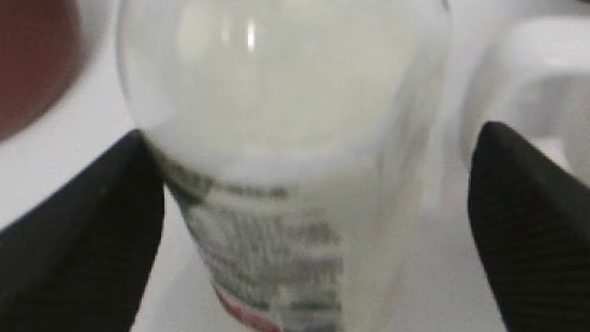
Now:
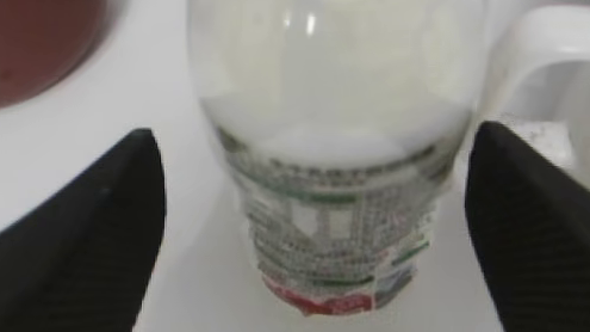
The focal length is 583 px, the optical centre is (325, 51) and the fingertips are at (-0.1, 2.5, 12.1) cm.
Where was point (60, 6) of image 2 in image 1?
[27, 45]
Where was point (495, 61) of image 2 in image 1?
[480, 77]
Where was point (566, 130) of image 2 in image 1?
[562, 147]
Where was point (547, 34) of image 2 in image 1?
[534, 47]
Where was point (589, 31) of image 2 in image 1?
[579, 41]
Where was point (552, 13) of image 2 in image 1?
[539, 25]
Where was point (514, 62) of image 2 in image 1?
[501, 78]
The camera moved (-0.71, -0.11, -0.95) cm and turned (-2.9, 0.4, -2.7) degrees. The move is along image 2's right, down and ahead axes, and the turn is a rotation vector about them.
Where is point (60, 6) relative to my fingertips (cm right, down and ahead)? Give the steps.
Same point in image 1: (27, 45)
Lens distortion: small
With the camera's turn undone = (27, 45) rotated by (2.9, -0.4, 2.7) degrees = (22, 1)
Disparity in x = 22 − 60 = -38 px
Pixels from centre = 22 − 325 = -303 px
Depth = (focal length × move right − pixels from centre × move ahead) / disparity = (583 × (-0.71) − (-303) × (-0.95)) / (-38) = (-413.93 − 287.85) / (-38) = -701.78 / (-38) = 18.5 cm
Right of the camera = (x − centre x) × depth / focal length = (60 − 325) × 18.5 / 583 = -8.4 cm
Down from the camera = (y − centre y) × depth / focal length = (6 − 51) × 18.5 / 583 = -1.4 cm
From the fingertips = (right, down, depth) − fingertips = (-8.4, -1.4, 18.5) − (-0.1, 2.5, 12.1) = (-8.3, -3.9, 6.4) cm
Would the fingertips close on that exact spot? no
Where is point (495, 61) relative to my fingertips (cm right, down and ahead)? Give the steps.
Same point in image 1: (480, 77)
Lens distortion: small
With the camera's turn undone = (480, 77) rotated by (2.9, -0.4, 2.7) degrees = (475, 55)
Disparity in x = 475 − 495 = -20 px
Pixels from centre = 475 − 325 = 150 px
Depth = (focal length × move right − pixels from centre × move ahead) / disparity = (583 × (-0.71) − 150 × (-0.95)) / (-20) = (-413.93 − (-142.5)) / (-20) = -271.43 / (-20) = 13.6 cm
Right of the camera = (x − centre x) × depth / focal length = (495 − 325) × 13.6 / 583 = 4.0 cm
Down from the camera = (y − centre y) × depth / focal length = (61 − 51) × 13.6 / 583 = 0.2 cm
From the fingertips = (right, down, depth) − fingertips = (4.0, 0.2, 13.6) − (-0.1, 2.5, 12.1) = (4.1, -2.3, 1.5) cm
Would the fingertips close on that exact spot? no
